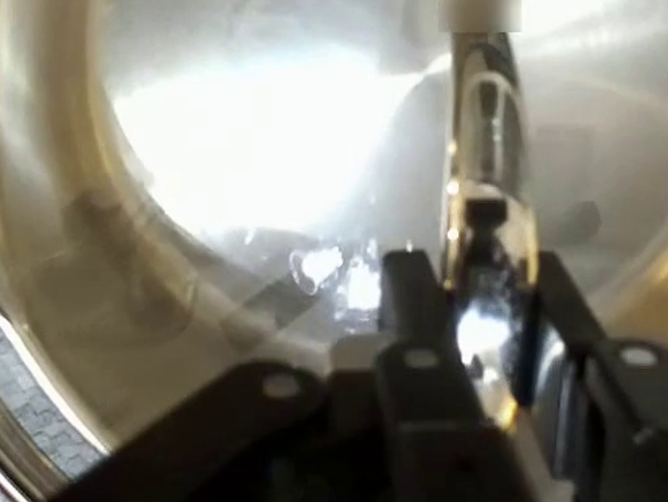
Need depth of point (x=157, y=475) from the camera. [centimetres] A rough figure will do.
around 10 centimetres
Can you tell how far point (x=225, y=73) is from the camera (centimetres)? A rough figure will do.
around 32 centimetres
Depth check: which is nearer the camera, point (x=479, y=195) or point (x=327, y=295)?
point (x=479, y=195)
